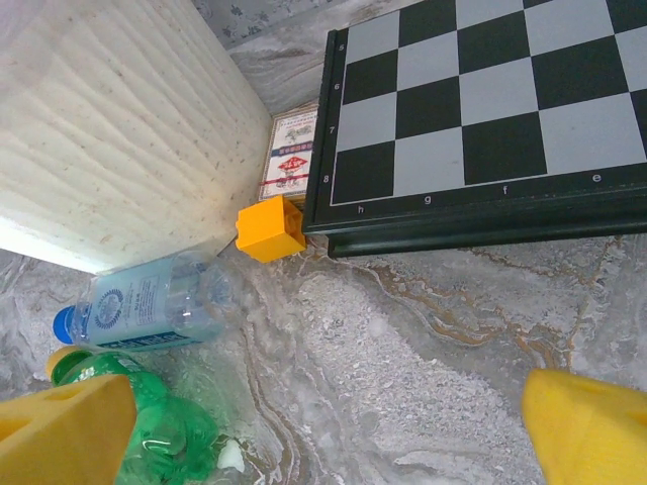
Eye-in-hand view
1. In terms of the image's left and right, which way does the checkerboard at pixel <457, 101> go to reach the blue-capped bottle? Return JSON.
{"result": "left"}
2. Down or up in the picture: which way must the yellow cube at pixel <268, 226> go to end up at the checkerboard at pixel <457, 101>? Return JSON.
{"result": "up"}
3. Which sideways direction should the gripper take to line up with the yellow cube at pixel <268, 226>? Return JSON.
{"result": "left"}
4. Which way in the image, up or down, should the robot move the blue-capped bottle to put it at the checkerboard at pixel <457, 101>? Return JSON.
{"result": "up"}
